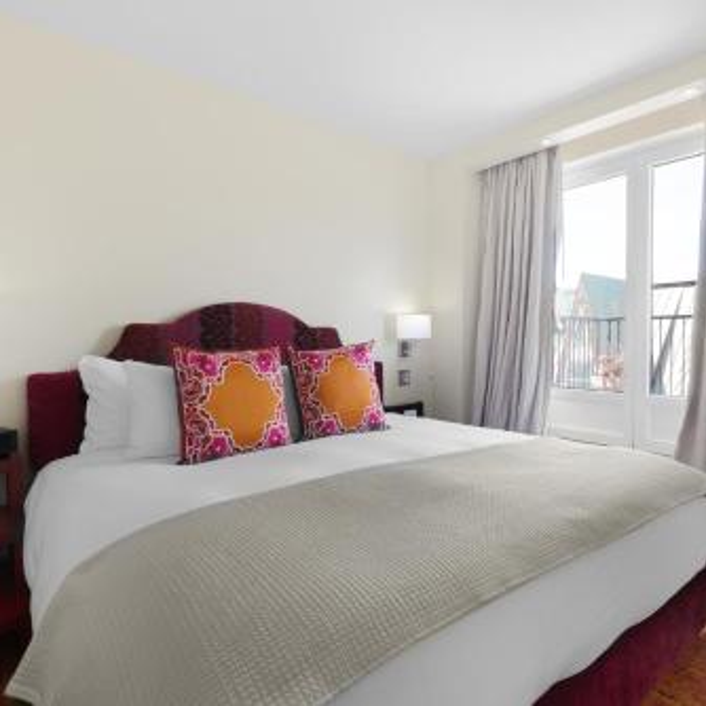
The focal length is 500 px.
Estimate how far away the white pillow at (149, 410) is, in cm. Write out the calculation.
Endpoints: (151, 363), (155, 458)
Real size ≈ 37.5 cm
Size in the image = √((155 - 151)² + (458 - 363)²) = 95 px
Distance from the camera = focal length · real size / size in the image = 500 · 37.5 / 95 = 197.4 cm
